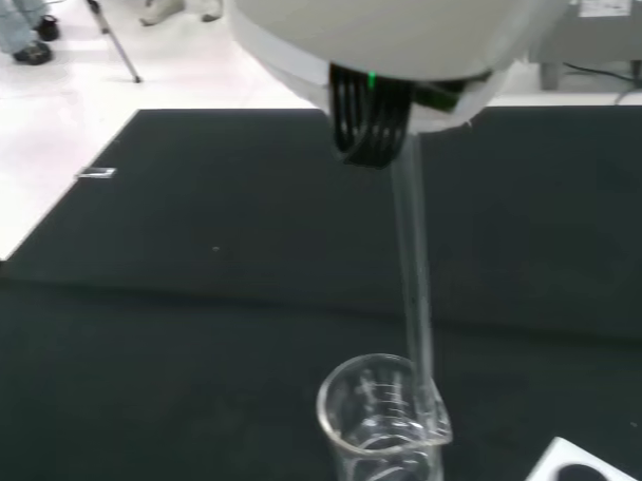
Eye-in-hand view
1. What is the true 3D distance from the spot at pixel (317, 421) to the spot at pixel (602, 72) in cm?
About 220.1cm, straight-line.
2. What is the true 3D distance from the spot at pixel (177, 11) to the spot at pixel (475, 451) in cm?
About 323.3cm, straight-line.
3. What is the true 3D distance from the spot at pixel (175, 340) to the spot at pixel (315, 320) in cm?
About 12.0cm, straight-line.
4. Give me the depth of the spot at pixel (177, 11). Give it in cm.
Depth: 327.9cm.
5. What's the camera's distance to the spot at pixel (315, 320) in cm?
About 54.6cm from the camera.
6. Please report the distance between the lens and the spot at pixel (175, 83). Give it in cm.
It's 274.3cm away.
